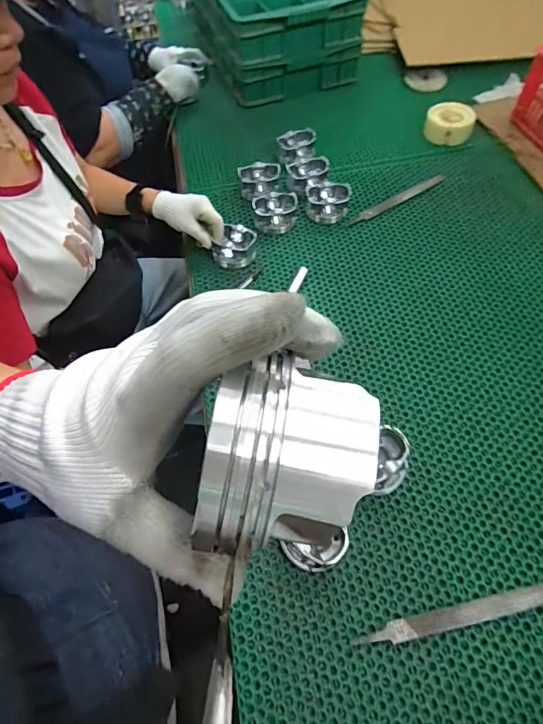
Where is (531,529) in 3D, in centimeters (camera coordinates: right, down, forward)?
(31.2, 19.9, 57.5)

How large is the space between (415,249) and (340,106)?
1.648ft

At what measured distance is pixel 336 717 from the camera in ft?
1.620

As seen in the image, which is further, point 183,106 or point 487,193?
point 183,106

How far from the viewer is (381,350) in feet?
2.352

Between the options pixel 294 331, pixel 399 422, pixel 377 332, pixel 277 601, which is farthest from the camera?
pixel 377 332

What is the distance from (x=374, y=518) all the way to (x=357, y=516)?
0.068ft

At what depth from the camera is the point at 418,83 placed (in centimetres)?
105.1

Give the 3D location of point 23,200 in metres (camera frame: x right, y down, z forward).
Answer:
(-0.322, -0.210, 0.543)

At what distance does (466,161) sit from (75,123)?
0.808m

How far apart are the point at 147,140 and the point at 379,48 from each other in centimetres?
68.9

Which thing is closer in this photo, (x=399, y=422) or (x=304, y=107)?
(x=399, y=422)

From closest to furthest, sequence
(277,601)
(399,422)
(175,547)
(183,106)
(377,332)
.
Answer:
(175,547) → (277,601) → (399,422) → (377,332) → (183,106)

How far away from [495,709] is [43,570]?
1.529ft

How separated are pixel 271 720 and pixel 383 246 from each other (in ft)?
2.295

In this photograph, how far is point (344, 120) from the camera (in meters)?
1.063

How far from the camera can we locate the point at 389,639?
1.706 feet

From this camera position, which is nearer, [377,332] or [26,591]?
[26,591]

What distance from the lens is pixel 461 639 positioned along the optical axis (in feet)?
1.714

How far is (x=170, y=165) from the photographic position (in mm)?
996

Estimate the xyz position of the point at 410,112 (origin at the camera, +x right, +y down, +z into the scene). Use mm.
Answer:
(340, -615, 1065)

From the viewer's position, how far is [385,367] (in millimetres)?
695

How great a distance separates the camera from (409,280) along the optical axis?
0.784 m
